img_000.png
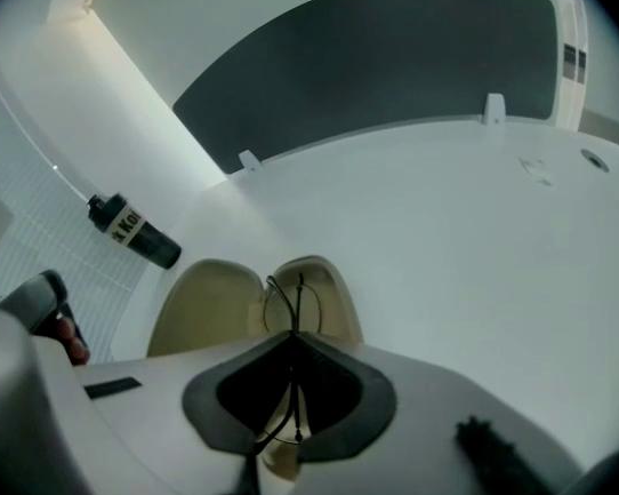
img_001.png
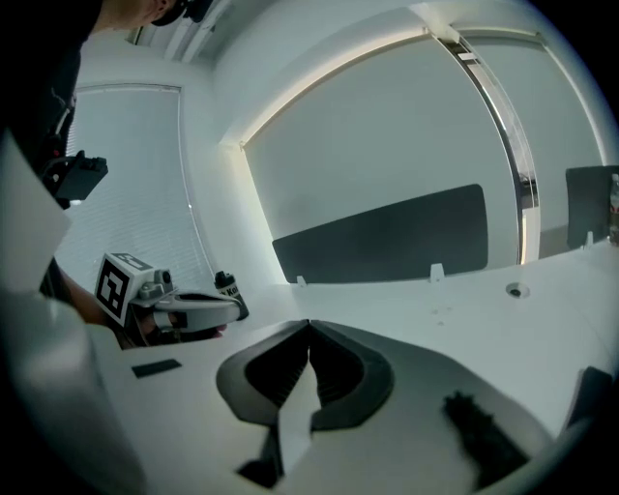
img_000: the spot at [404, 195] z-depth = 0.187 m
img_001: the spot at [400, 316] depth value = 0.303 m
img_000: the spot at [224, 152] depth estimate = 0.380 m
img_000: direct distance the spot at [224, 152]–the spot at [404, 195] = 0.425 m
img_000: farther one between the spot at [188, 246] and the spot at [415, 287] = The spot at [188, 246]
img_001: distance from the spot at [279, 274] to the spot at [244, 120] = 1.050 m
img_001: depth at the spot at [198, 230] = 0.680 m
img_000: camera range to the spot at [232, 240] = 0.273 m
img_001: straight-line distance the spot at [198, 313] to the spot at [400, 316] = 0.399 m
